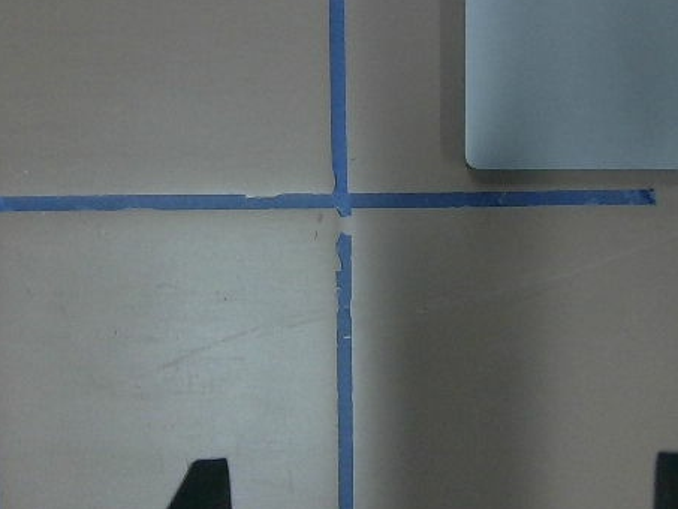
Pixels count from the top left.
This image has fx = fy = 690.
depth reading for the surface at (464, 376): 18 in
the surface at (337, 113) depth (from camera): 18 in
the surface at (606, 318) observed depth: 18 in
